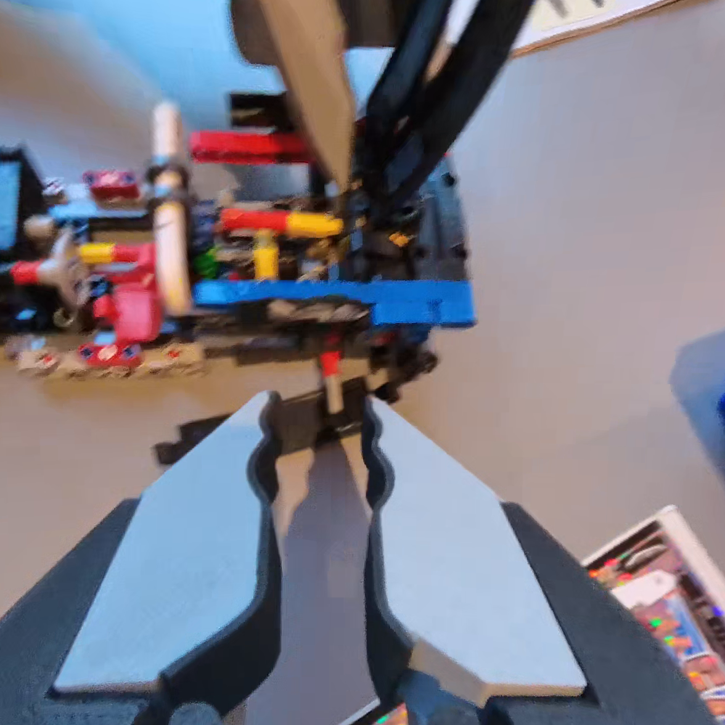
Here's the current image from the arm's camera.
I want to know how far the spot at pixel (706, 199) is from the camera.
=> roughly 29.8 centimetres
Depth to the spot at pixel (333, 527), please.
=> roughly 19.7 centimetres
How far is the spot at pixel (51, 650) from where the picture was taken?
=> roughly 5.8 centimetres
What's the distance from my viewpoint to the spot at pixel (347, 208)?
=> roughly 19.4 centimetres
